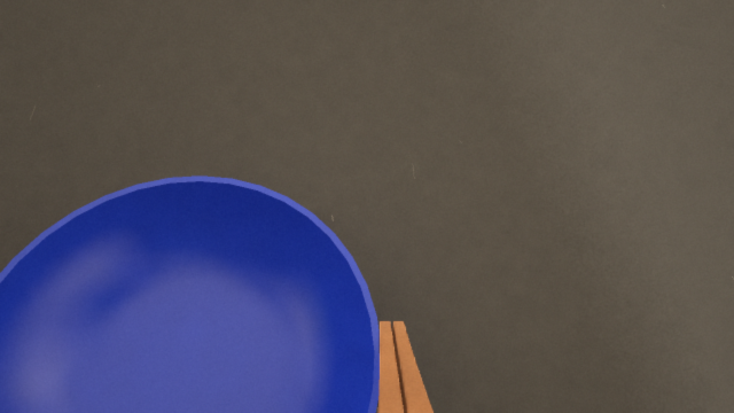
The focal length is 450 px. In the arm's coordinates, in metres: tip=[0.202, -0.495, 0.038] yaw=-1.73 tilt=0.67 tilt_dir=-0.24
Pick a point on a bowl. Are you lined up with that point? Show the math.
Bowl: at (187, 308)
Where the gripper would land if lowered straight down: (371, 361)
Error right in the picture ≈ -0.094 m
Error up in the picture ≈ 0.023 m
Picture right, in the arm's axes = (cos(yaw), sin(yaw)) = (cos(-1.73), sin(-1.73)) = (-0.159, -0.987)
Picture up, in the arm's axes = (-sin(yaw), cos(yaw)) = (0.987, -0.159)
Move = error right × picture right + error up × picture up = -0.094 × (-0.159, -0.987) + 0.023 × (0.987, -0.159) = (0.038, 0.089) m
Target = tip + move = (0.202, -0.495) + (0.038, 0.089) = (0.240, -0.406) m
Length of the move = √(0.038² + 0.089²) = 0.097 m
Lined up (within 0.02 m)? 0.097 ≥ 0.02, so no
